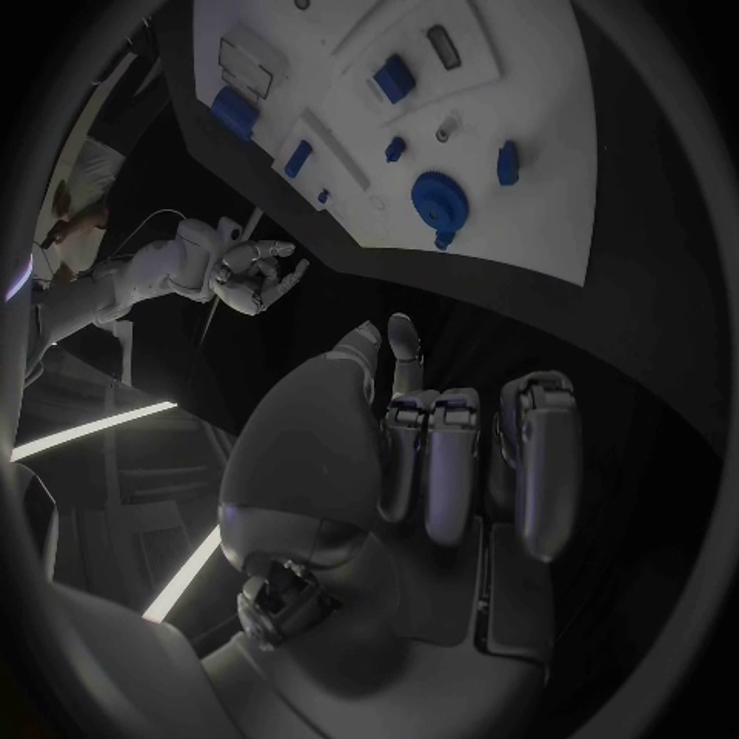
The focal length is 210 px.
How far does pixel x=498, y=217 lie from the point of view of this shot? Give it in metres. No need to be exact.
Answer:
Around 0.16 metres.
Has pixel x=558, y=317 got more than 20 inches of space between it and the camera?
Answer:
No.
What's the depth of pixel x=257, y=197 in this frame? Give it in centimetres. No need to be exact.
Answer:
Around 45 centimetres.
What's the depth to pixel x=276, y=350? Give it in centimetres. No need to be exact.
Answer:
Around 97 centimetres.
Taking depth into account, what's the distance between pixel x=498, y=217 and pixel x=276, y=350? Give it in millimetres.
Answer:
Around 1004 millimetres.
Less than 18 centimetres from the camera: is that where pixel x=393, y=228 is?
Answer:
No.
